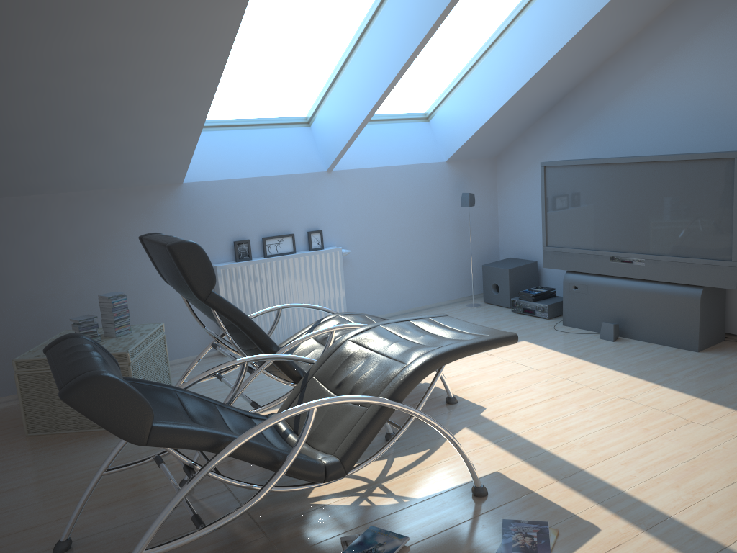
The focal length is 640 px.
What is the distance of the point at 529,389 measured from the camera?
13.9ft

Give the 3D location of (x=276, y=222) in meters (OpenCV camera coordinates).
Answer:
(-0.83, -0.49, 5.71)

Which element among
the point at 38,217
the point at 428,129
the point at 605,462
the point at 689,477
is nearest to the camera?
the point at 689,477

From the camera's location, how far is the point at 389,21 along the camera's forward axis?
15.4 feet

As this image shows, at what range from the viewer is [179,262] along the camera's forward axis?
3.14 m

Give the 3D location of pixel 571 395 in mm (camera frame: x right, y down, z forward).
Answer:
(1301, 762, 4083)

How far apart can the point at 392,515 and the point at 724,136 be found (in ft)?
12.6

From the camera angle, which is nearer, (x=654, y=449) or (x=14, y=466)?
(x=654, y=449)

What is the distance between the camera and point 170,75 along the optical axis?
391 centimetres

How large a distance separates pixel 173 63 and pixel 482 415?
2.81m

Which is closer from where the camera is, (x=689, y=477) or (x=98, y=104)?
(x=689, y=477)

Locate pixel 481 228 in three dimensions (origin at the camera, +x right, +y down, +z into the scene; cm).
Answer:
(123, -52, 695)

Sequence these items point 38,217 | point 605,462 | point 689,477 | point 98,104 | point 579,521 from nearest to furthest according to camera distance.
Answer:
point 579,521
point 689,477
point 605,462
point 98,104
point 38,217

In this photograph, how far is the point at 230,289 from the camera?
544 cm

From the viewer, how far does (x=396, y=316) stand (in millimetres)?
6469

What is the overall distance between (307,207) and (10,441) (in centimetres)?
301

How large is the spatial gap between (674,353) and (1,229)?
5.02 m

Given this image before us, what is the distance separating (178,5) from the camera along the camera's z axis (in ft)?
11.1

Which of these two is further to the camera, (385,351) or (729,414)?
(729,414)

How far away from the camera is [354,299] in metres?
6.22

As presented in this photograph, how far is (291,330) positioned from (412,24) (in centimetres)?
280

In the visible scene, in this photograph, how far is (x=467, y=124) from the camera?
622 cm

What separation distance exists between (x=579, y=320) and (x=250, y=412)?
11.3 ft
